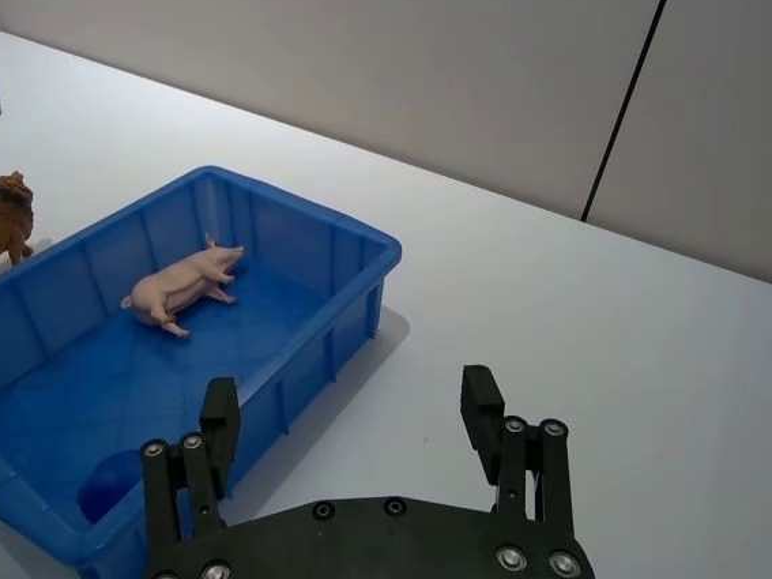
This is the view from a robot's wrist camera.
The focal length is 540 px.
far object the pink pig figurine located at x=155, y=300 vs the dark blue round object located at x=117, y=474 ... the pink pig figurine
